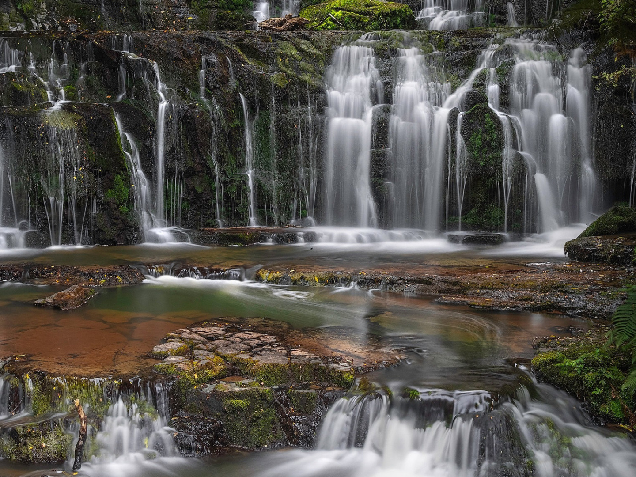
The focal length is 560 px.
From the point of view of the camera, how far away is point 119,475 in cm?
402

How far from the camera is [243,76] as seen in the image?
15.0m

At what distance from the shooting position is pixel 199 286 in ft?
27.9

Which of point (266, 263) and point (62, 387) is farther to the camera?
point (266, 263)

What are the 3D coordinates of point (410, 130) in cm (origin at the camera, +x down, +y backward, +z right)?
(-278, -1451, 237)

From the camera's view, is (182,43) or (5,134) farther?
(182,43)

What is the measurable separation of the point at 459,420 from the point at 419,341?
148cm

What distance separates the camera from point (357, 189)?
14791mm

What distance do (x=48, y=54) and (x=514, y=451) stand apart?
47.1ft

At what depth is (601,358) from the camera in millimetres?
4608

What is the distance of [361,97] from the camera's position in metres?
15.4

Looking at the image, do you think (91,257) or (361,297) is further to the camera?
(91,257)

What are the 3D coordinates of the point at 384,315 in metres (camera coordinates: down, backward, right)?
(0.92, -6.73, 0.80)

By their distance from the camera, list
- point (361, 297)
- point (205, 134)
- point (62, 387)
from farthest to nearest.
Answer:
1. point (205, 134)
2. point (361, 297)
3. point (62, 387)

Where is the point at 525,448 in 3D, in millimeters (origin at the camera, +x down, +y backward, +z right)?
(1510, -4106, 1488)

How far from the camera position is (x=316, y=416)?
440 cm

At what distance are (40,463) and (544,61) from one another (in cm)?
1482

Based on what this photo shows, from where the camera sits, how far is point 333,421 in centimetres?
435

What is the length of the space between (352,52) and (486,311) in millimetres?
11010

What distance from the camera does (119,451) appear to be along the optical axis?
4203 mm

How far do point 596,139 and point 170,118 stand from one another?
10669 mm

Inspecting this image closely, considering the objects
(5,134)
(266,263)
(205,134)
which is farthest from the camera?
(205,134)

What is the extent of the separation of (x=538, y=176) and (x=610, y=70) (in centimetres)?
370
